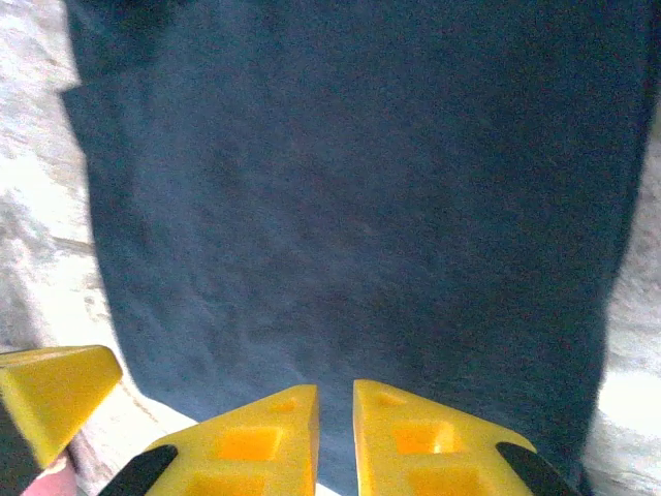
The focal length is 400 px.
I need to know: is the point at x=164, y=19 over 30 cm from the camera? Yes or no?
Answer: No.
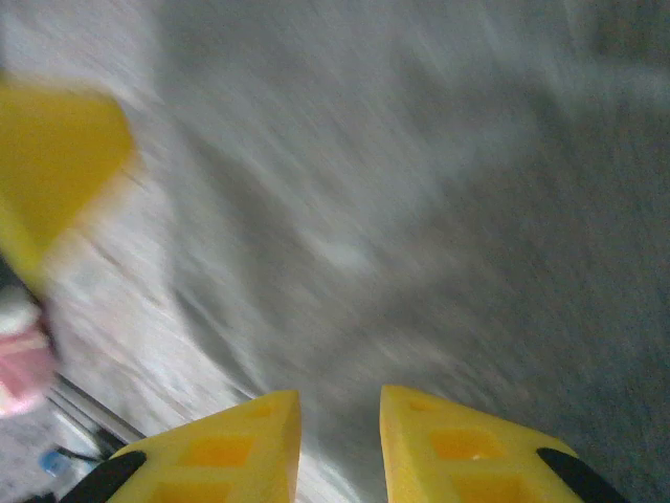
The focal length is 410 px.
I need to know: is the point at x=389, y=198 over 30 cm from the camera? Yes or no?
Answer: No.
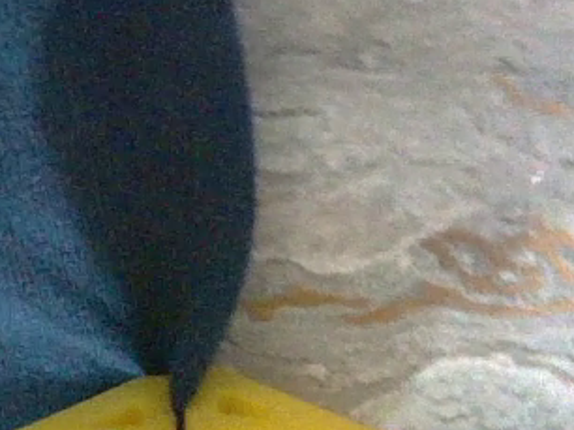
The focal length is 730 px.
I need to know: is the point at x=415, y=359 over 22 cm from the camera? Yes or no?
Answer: No.
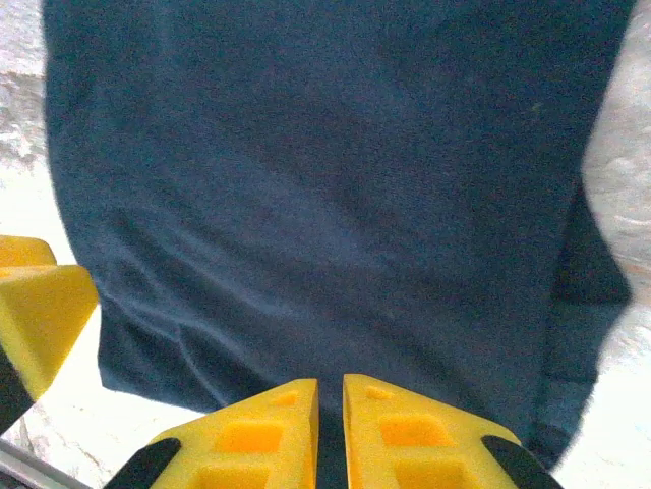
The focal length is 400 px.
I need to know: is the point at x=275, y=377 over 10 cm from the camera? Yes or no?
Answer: Yes.
